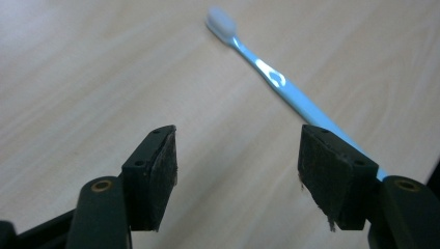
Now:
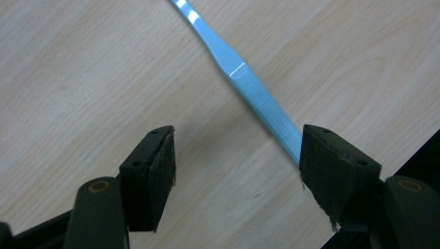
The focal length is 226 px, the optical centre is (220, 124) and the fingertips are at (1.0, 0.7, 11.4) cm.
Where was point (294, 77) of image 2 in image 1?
[325, 93]
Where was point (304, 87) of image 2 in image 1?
[334, 98]
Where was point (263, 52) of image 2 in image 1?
[299, 75]
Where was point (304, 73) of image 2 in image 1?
[331, 89]
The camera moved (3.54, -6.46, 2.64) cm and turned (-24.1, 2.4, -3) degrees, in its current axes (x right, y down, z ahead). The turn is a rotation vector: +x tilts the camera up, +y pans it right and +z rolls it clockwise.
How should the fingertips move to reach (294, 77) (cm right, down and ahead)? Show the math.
Same point in image 1: (325, 93)
Lens distortion: small
Without the rotation = (325, 93) rotated by (24.1, -2.4, 3) degrees = (333, -8)
Parallax in y = -8 - 77 = -85 px
Pixels from centre = -8 - 124 = -132 px
Depth = (focal length × move down - pixels from centre × move ahead) / parallax = (226 × (-6.46) - (-132) × 2.64) / (-85) = (-1459.96 - (-348.48)) / (-85) = -1111.48 / (-85) = 13.1 cm
Right of the camera = (x - centre x) × depth / focal length = (294 - 220) × 13.1 / 226 = 4.3 cm
Down from the camera = (y - centre y) × depth / focal length = (77 - 124) × 13.1 / 226 = -2.7 cm
From the fingertips = (right, down, depth) - fingertips = (4.3, -2.7, 13.1) - (1.0, 0.7, 11.4) = (3.3, -3.4, 1.7) cm
Between the fingers? no
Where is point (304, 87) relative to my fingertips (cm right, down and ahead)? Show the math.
Same point in image 1: (334, 98)
Lens distortion: small
Without the rotation = (334, 98) rotated by (24.1, -2.4, 3) degrees = (342, -1)
Parallax in y = -1 - 87 = -88 px
Pixels from centre = -1 - 124 = -125 px
Depth = (focal length × move down - pixels from centre × move ahead) / parallax = (226 × (-6.46) - (-125) × 2.64) / (-88) = (-1459.96 - (-330)) / (-88) = -1129.96 / (-88) = 12.8 cm
Right of the camera = (x - centre x) × depth / focal length = (304 - 220) × 12.8 / 226 = 4.8 cm
Down from the camera = (y - centre y) × depth / focal length = (87 - 124) × 12.8 / 226 = -2.1 cm
From the fingertips = (right, down, depth) - fingertips = (4.8, -2.1, 12.8) - (1.0, 0.7, 11.4) = (3.8, -2.8, 1.4) cm
Between the fingers? no
